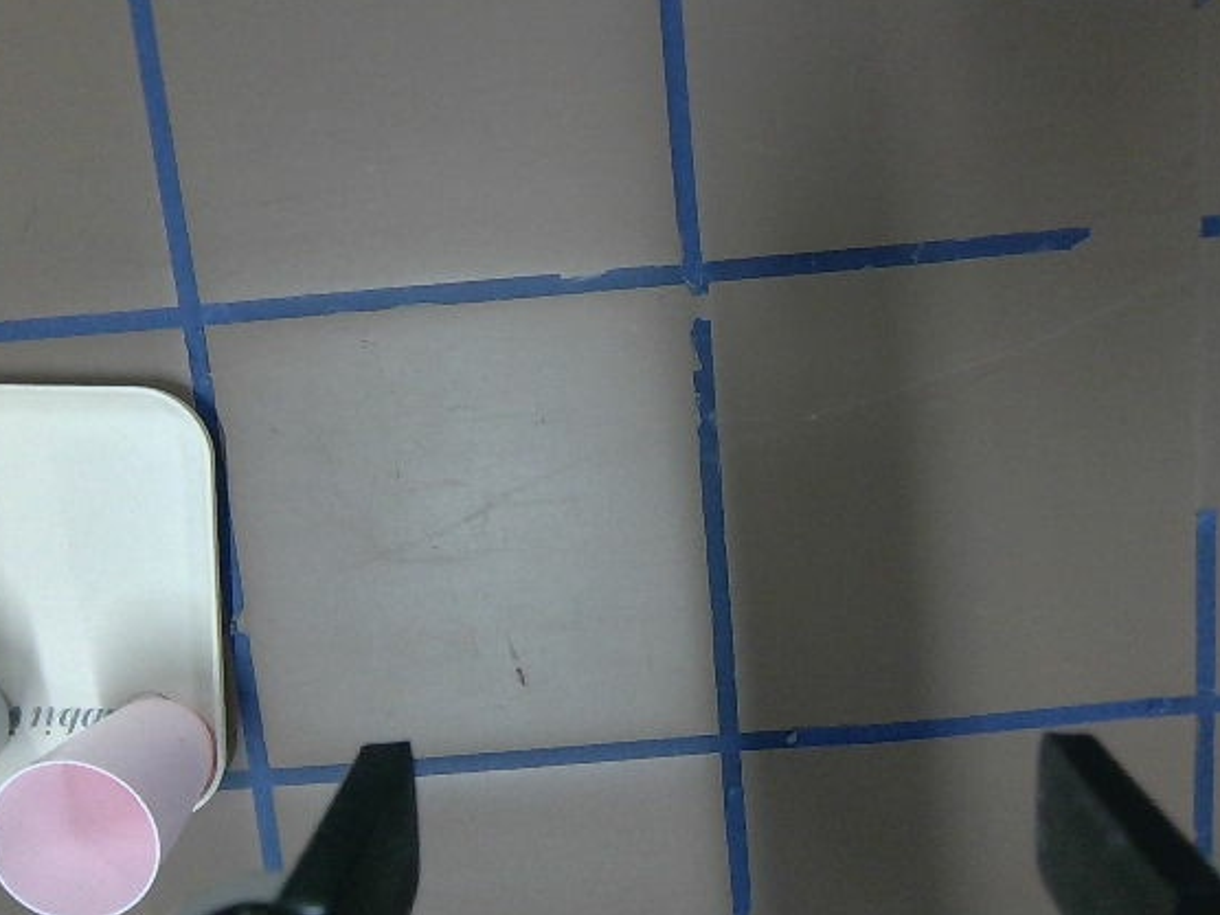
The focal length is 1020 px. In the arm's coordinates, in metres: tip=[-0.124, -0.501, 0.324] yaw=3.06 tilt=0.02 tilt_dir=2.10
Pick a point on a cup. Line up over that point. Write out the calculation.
Cup: at (82, 828)
Going straight down, the gripper lands at: (667, 428)
Offset right in the picture: about -0.267 m
Offset up in the picture: about -0.165 m
Picture right, in the arm's axes = (cos(yaw), sin(yaw)) = (cos(3.06), sin(3.06)) = (-0.997, 0.082)
Picture up, in the arm's axes = (-sin(yaw), cos(yaw)) = (-0.082, -0.997)
Move = offset right * picture right + offset up * picture up = -0.267 * (-0.997, 0.082) + (-0.165) * (-0.082, -0.997) = (0.280, 0.143) m
Goal = tip + move = (-0.124, -0.501) + (0.280, 0.143) = (0.156, -0.358) m
Length of the move = sqrt(0.280^2 + 0.143^2) = 0.314 m
Lined up before moving (within 0.02 m)? 0.314 >= 0.02, so no
